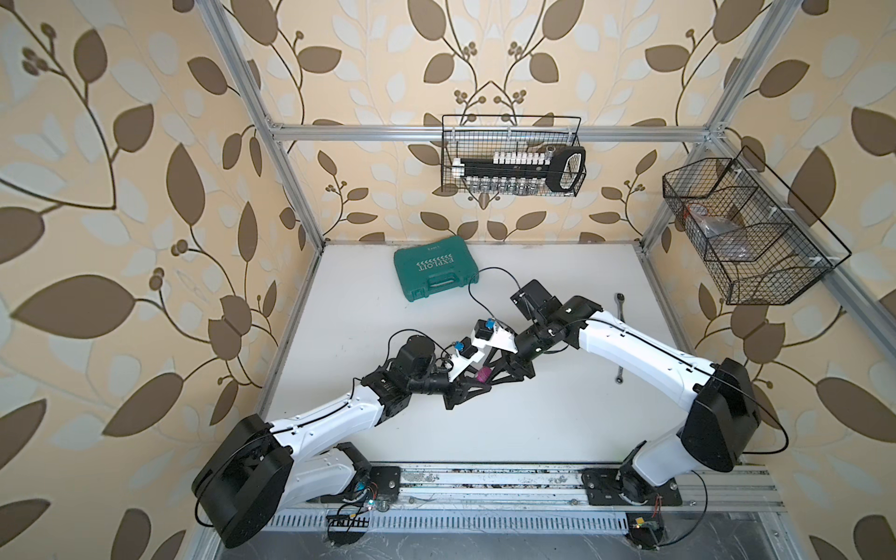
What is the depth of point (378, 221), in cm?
119.9
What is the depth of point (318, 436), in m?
0.482
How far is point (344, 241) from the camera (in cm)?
126.6
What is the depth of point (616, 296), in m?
1.064
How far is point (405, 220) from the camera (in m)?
1.198
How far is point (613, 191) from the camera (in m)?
1.092
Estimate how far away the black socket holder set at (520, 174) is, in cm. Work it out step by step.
Edges: (518, 152), (521, 195)
True span ≈ 11.5 cm
Span in pixels = sqrt((521 - 518)^2 + (195 - 152)^2) = 43 px
Focal length ≈ 340 px
Depth = focal length * true span / span in pixels = 340 * 11.5 / 43 = 90.9 cm
